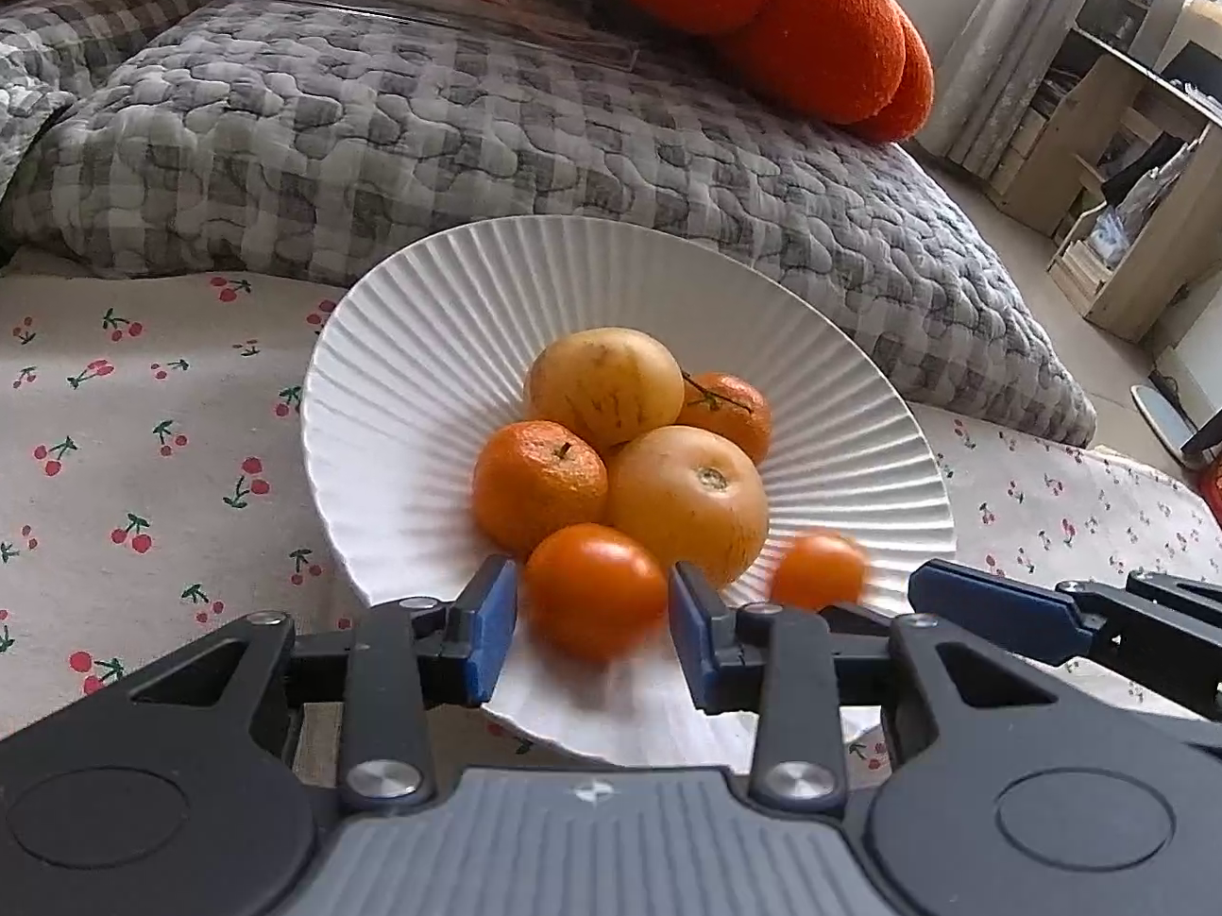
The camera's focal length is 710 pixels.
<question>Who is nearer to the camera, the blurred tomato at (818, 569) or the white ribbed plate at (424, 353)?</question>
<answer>the blurred tomato</answer>
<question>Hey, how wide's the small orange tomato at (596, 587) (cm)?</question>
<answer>3.5 cm</answer>
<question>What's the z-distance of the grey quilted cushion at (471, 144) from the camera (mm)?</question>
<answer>262 mm</answer>
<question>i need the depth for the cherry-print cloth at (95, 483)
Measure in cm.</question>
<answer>18.0 cm</answer>
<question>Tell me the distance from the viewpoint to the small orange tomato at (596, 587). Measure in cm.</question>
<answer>16.6 cm</answer>
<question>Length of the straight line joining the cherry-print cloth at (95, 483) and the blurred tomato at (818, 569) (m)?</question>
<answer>0.217 m</answer>
